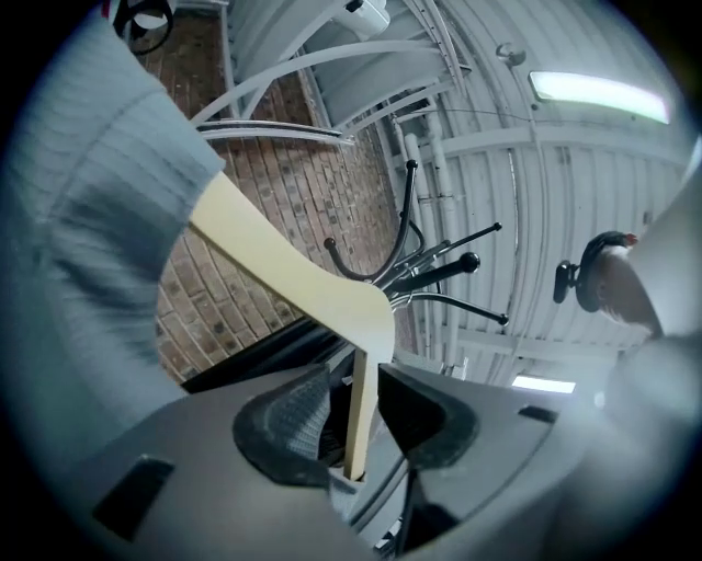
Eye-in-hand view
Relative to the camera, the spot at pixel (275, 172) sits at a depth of 56 cm.
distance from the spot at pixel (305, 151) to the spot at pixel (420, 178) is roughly 83 cm
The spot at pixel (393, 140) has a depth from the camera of 120 cm.
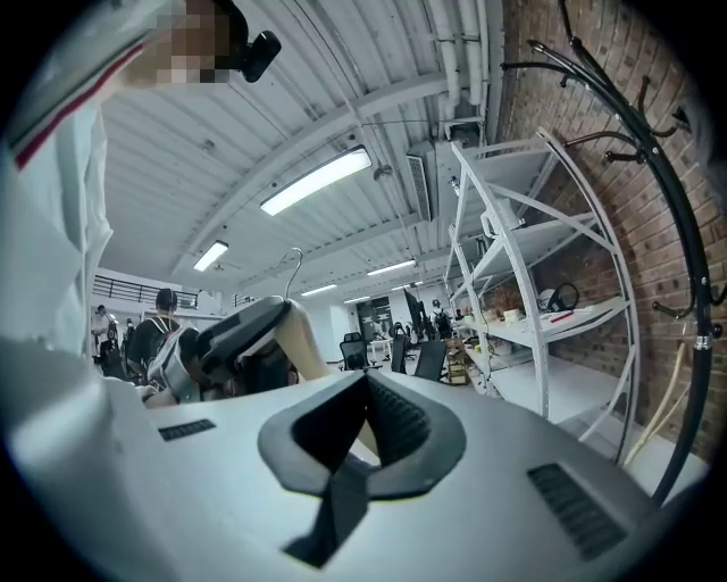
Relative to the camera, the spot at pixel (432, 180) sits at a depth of 174 cm.
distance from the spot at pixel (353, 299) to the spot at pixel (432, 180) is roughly 320 cm
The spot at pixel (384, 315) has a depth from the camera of 432 cm.
